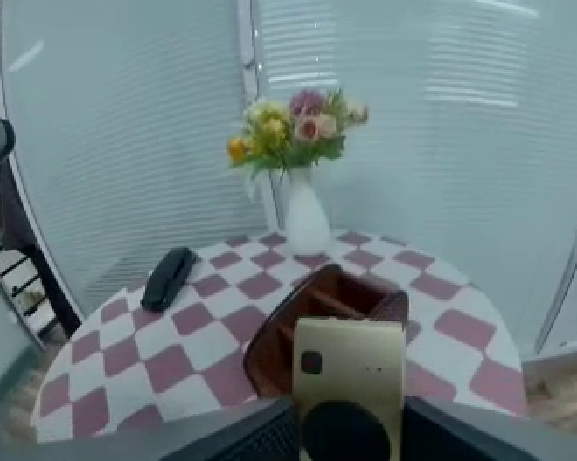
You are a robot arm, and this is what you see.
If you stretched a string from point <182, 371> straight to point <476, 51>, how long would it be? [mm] 903 mm.
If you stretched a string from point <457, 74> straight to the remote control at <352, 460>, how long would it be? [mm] 778 mm.
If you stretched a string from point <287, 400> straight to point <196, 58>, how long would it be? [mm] 824 mm.
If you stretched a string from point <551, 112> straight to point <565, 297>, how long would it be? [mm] 716 mm.
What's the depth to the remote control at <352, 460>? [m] 0.082 m.
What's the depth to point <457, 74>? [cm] 53.7 cm.
